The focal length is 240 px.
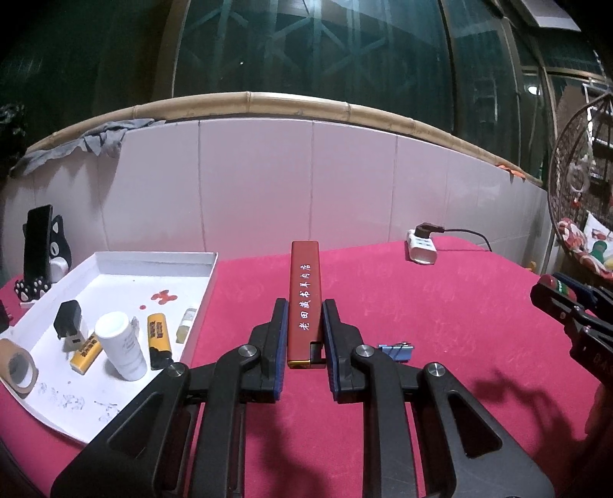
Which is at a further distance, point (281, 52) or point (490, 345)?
point (281, 52)

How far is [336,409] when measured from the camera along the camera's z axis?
15.2 cm

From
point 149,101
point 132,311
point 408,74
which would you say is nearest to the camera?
point 132,311

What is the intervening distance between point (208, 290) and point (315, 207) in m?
0.247

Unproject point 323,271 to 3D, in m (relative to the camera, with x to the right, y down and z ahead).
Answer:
(0.032, 0.033, 0.376)

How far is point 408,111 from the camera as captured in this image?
0.658 metres

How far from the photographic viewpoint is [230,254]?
1.326 feet

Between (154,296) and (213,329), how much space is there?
4.64 inches

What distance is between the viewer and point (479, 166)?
1.827 ft

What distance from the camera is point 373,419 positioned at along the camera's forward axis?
47 millimetres

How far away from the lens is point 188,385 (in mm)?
60

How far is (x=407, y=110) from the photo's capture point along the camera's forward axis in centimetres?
65.5

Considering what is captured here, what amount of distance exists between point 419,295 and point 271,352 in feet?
0.959

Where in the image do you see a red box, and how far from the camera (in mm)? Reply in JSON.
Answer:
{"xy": [304, 299], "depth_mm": 114}

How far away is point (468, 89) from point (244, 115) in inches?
32.01

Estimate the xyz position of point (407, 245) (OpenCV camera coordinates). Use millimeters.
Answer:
(223, -11, 470)

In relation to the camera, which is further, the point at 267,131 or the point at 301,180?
the point at 301,180

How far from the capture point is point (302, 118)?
40.3 cm
